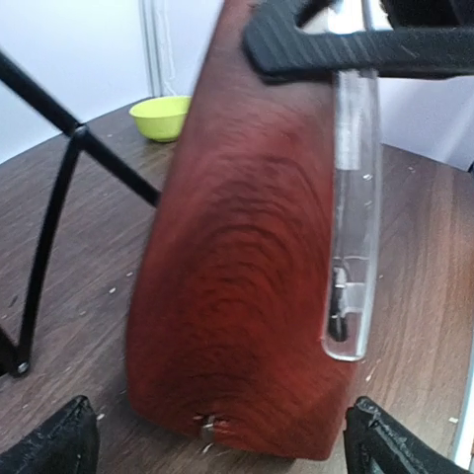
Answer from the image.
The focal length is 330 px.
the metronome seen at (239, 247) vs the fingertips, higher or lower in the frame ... higher
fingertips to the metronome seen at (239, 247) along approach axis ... 0.03 metres
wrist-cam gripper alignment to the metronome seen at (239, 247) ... right 0.01 metres, then up 0.04 metres
